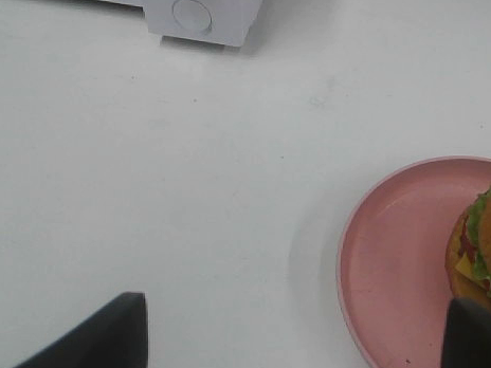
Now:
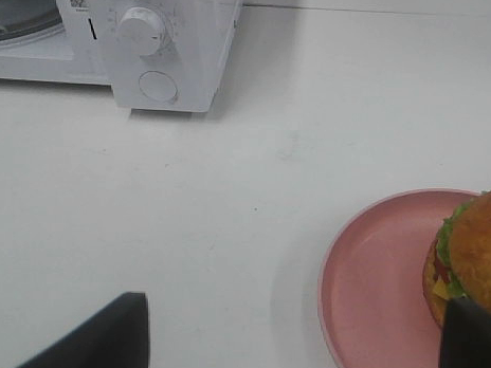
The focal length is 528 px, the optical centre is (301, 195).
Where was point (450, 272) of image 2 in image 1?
[477, 252]
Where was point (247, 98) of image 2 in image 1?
[284, 34]
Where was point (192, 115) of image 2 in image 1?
[224, 48]
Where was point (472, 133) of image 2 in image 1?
out of view
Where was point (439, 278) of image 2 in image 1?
[464, 255]
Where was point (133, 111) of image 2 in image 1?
[165, 38]
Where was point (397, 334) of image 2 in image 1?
[412, 304]
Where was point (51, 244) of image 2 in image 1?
[75, 173]
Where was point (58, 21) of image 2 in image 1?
out of view
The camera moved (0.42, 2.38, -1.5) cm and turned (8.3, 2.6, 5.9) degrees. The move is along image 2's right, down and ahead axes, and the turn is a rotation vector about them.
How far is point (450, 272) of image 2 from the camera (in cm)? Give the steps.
In image 1: (477, 252)
Lens distortion: small
Corrected for the turn = (477, 252) rotated by (-8.3, -2.6, -5.9) degrees = (464, 312)
Shift in y = 312 - 272 = 40 px
Pixels from centre = 312 - 195 = 117 px
Depth = (focal length * move down - pixels from centre * move ahead) / shift = (528 * 2.38 - 117 * (-1.5)) / 40 = (1256.64 - (-175.5)) / 40 = 1432.14 / 40 = 35.8 cm
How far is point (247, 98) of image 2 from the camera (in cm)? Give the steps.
In image 1: (284, 34)
Lens distortion: small
Corrected for the turn = (284, 34) rotated by (-8.3, -2.6, -5.9) degrees = (249, 118)
Shift in y = 118 - 98 = 20 px
Pixels from centre = 118 - 195 = -77 px
Depth = (focal length * move down - pixels from centre * move ahead) / shift = (528 * 2.38 - (-77) * (-1.5)) / 20 = (1256.64 - 115.5) / 20 = 1141.14 / 20 = 57.1 cm
